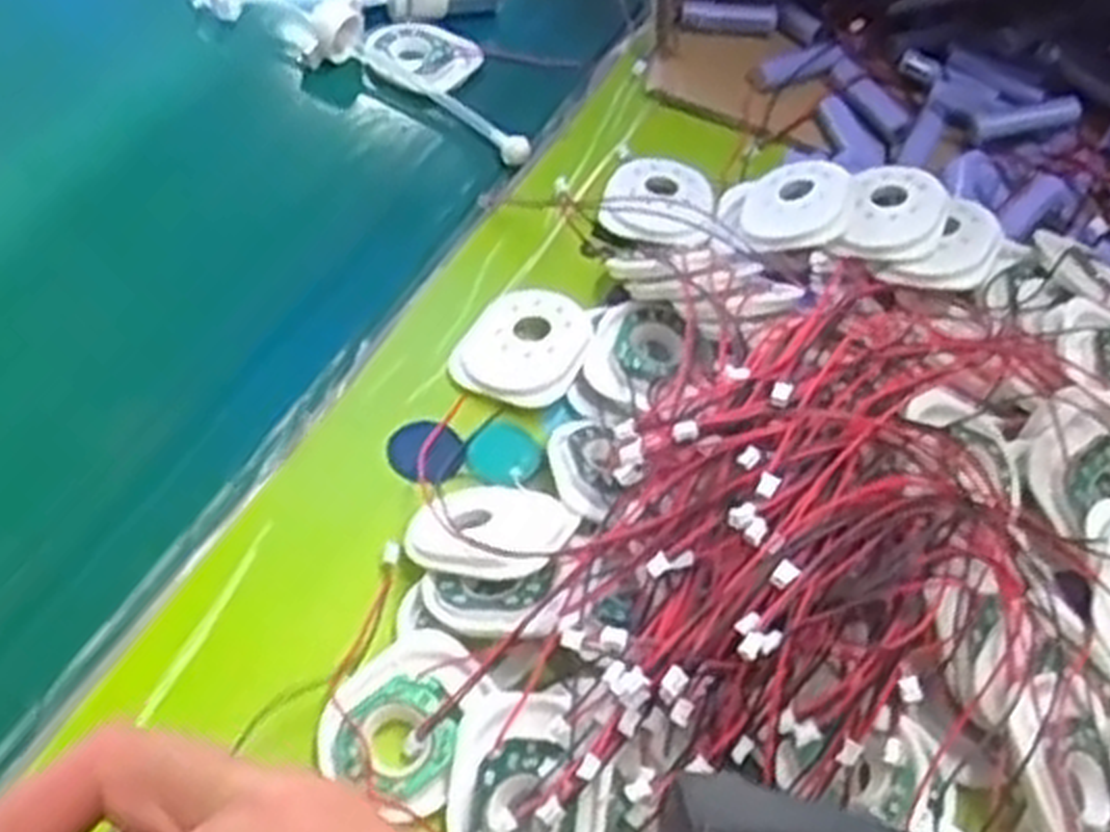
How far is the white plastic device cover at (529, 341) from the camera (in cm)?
50.7
